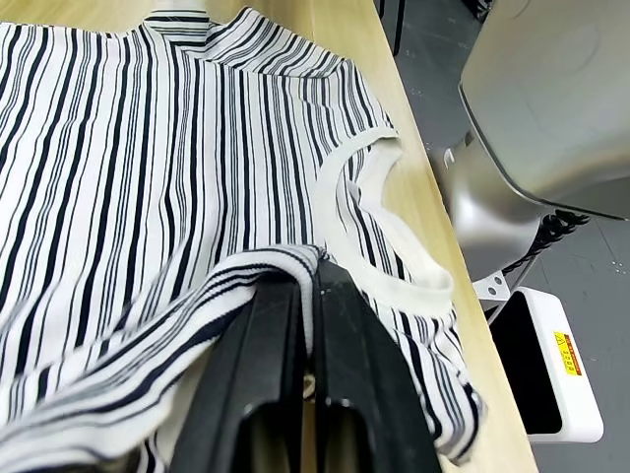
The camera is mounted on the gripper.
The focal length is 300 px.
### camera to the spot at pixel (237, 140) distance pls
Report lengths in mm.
It's 210 mm away.

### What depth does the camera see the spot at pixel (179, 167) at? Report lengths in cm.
18.4 cm from the camera.

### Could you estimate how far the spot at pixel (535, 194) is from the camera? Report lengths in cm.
About 17.6 cm from the camera.

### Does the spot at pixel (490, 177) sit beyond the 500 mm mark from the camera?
no

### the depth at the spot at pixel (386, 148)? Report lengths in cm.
Its depth is about 25.0 cm.

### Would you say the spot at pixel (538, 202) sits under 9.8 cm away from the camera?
no

